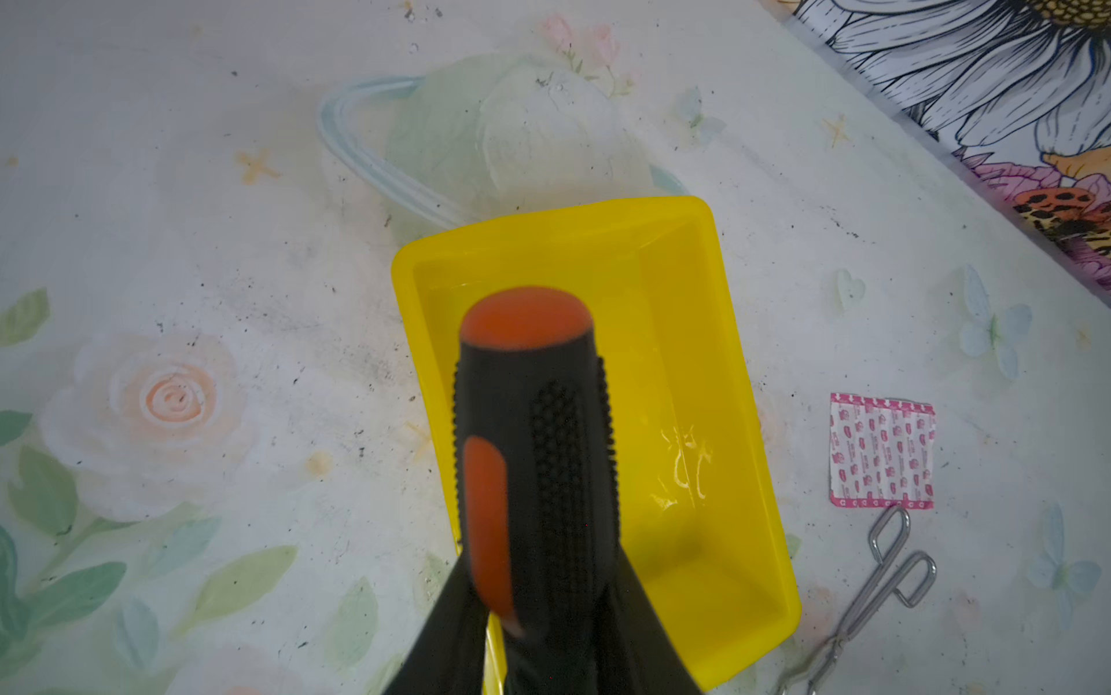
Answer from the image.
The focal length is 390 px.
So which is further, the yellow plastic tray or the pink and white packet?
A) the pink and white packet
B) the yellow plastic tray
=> A) the pink and white packet
